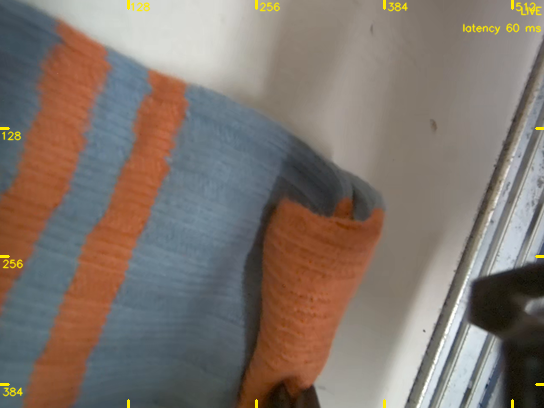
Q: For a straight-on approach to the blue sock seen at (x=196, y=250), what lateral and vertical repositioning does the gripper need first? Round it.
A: Left 0.03 m; up 0.05 m
